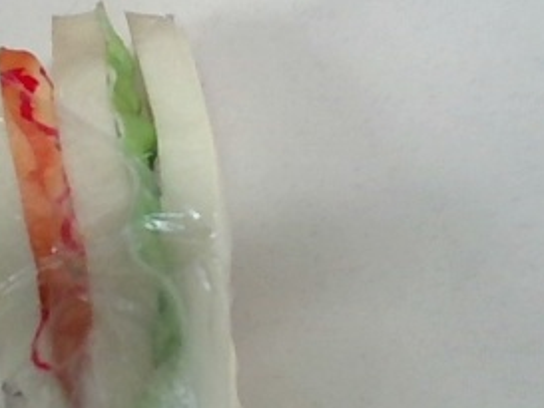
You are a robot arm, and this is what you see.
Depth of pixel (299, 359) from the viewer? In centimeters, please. 22.5 centimeters
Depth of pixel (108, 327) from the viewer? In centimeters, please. 12.4 centimeters
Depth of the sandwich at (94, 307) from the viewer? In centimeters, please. 12.6 centimeters
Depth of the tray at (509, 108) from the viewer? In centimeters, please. 21.5 centimeters
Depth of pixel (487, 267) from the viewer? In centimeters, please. 22.2 centimeters
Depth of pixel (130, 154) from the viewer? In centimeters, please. 14.4 centimeters
